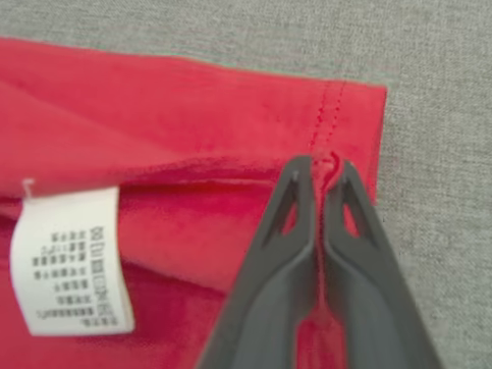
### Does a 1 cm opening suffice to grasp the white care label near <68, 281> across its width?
Nope

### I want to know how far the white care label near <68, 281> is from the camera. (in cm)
10.6 cm

